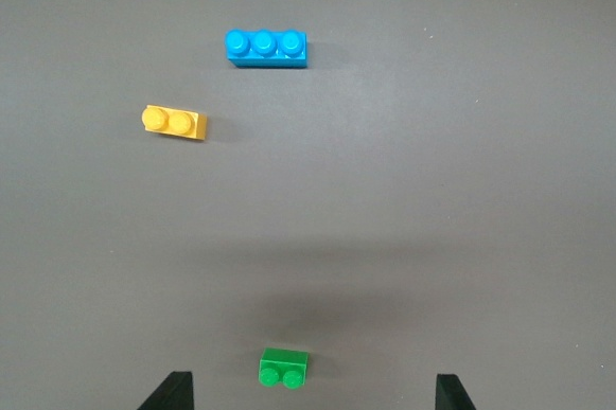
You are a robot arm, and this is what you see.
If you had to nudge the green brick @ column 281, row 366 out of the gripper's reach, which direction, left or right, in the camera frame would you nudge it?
left
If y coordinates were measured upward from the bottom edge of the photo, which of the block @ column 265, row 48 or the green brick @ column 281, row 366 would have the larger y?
the block
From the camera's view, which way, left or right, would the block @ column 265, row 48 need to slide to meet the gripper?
right
